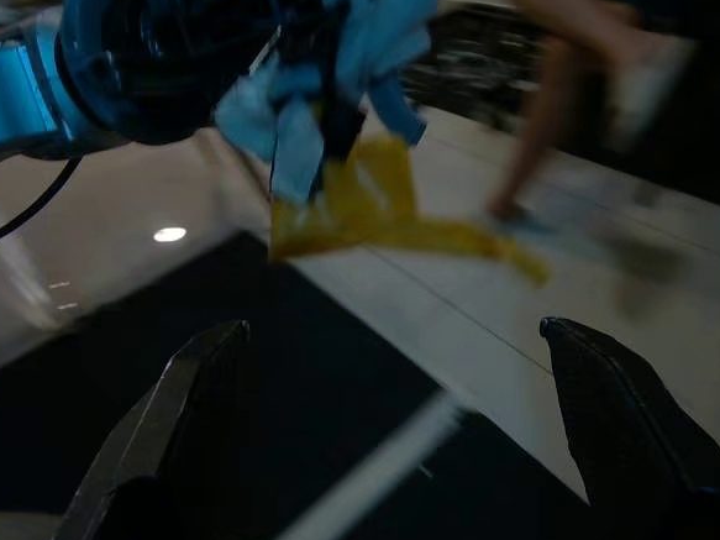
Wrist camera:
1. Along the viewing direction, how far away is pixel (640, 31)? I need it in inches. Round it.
33
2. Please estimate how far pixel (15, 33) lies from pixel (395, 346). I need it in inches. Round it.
30
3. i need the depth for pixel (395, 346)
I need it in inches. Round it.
35
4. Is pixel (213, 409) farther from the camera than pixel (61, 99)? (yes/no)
No.
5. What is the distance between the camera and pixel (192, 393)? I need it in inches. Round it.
3
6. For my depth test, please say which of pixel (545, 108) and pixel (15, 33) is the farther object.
pixel (545, 108)
